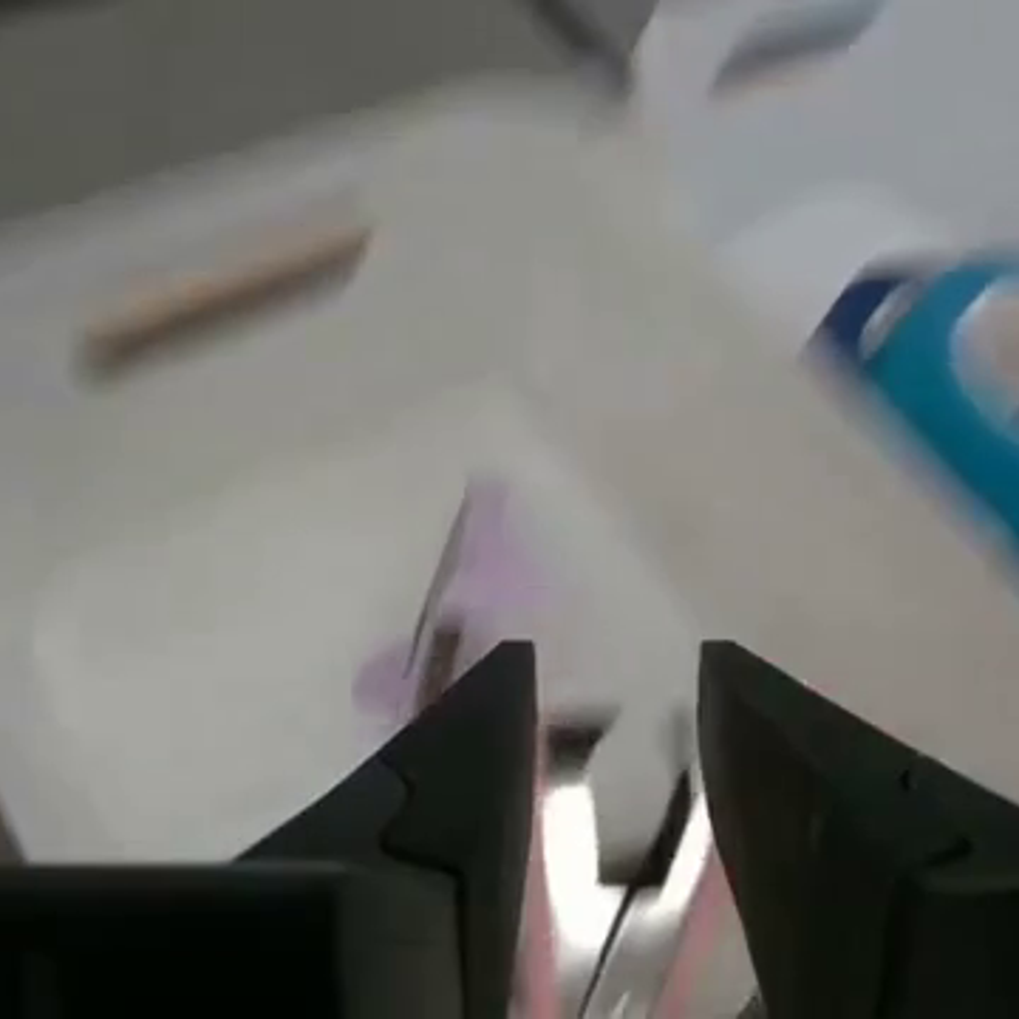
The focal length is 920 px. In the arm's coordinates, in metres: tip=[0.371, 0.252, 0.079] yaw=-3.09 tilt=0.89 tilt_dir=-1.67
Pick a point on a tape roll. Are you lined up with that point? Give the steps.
Tape roll: pixel (1006, 343)
Going straight down, the gripper lands at: (557, 768)
Error right in the picture: about 0.099 m
Error up in the picture: about 0.095 m
Picture right, in the arm's axes = (cos(yaw), sin(yaw)) = (cos(-3.09), sin(-3.09)) = (-0.999, -0.052)
Picture up, in the arm's axes = (-sin(yaw), cos(yaw)) = (0.052, -0.999)
Move = error right * picture right + error up * picture up = 0.099 * (-0.999, -0.052) + 0.095 * (0.052, -0.999) = (-0.094, -0.100) m
Target = tip + move = (0.371, 0.252) + (-0.094, -0.100) = (0.277, 0.152) m
Length of the move = sqrt((-0.094)^2 + (-0.100)^2) = 0.137 m
Lined up (within 0.02 m)? 0.137 >= 0.02, so no
